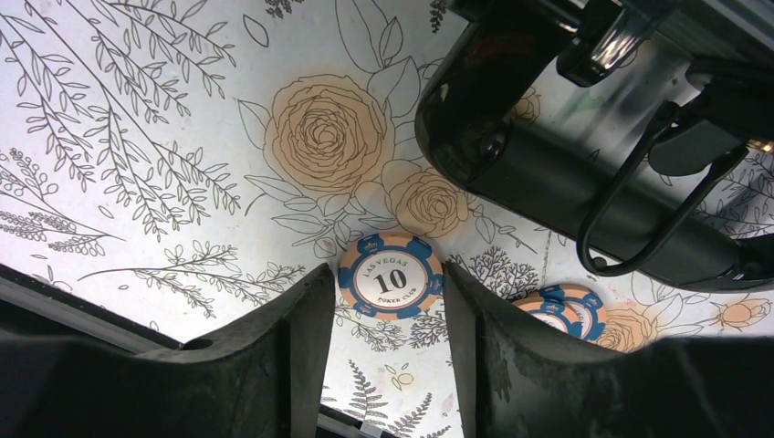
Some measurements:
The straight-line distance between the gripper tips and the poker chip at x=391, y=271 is 0.006 meters.
